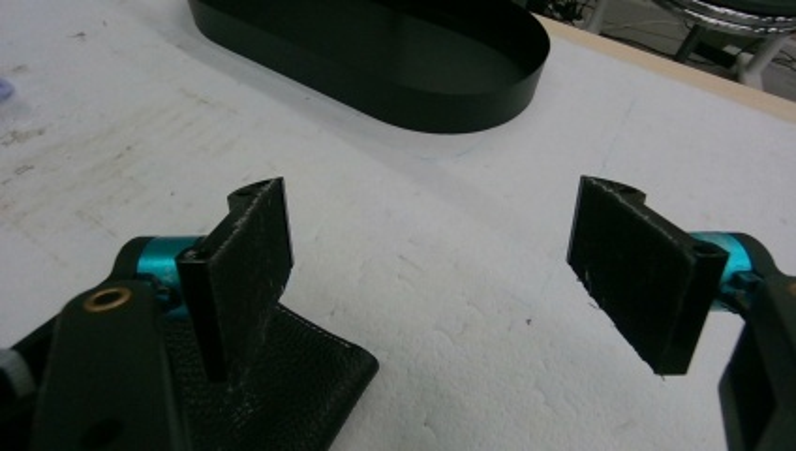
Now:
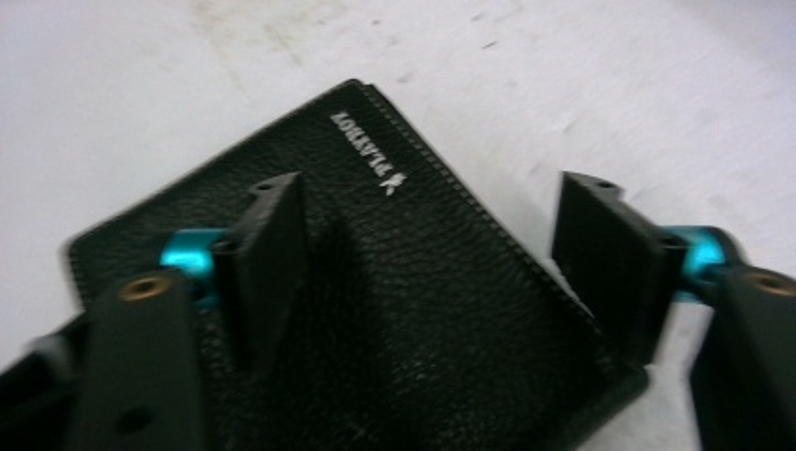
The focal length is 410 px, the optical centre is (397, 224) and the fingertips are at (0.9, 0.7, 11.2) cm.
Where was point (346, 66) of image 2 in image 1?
[155, 230]
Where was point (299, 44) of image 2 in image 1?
[111, 220]
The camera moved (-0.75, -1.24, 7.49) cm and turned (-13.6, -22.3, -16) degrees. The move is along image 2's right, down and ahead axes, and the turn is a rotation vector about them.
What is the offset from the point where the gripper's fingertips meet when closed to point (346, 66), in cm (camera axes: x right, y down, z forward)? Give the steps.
In image 1: (155, 230)
Lens distortion: small
With the camera's turn undone = (155, 230) rotated by (13.6, 22.3, 16) degrees = (351, 96)
Disparity in y = 96 - 66 = 30 px
Pixels from centre = 96 - 224 = -128 px
Depth = (focal length · move down - pixels from centre · move ahead) / disparity = (410 · (-1.24) - (-128) · 7.49) / 30 = (-508.4 - (-958.72)) / 30 = 450.32 / 30 = 15.0 cm
Right of the camera = (x - centre x) · depth / focal length = (346 - 397) · 15.0 / 410 = -1.9 cm
Down from the camera = (y - centre y) · depth / focal length = (66 - 224) · 15.0 / 410 = -5.8 cm
From the fingertips = (right, down, depth) - fingertips = (-1.9, -5.8, 15.0) - (0.9, 0.7, 11.2) = (-2.8, -6.5, 3.8) cm
Would closing now pinch that exact spot? no
